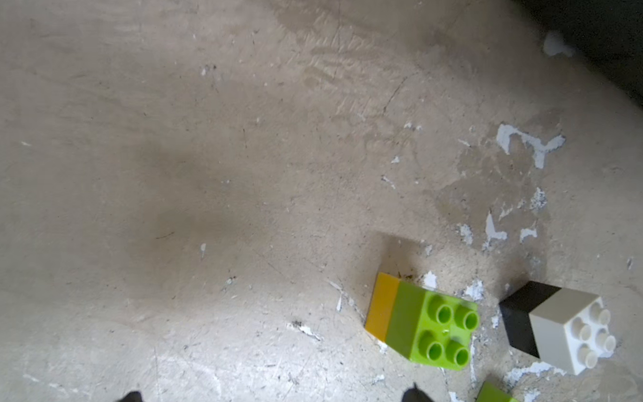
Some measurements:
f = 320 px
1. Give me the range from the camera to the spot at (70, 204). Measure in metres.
About 0.124 m from the camera.
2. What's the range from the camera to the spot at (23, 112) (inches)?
Around 4.6 in.
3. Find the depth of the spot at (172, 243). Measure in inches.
5.5 in from the camera.
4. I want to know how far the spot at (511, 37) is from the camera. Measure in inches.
About 8.9 in from the camera.
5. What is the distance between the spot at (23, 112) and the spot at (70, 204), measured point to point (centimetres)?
approx 3.8 cm
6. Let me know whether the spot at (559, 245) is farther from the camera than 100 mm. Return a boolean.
True
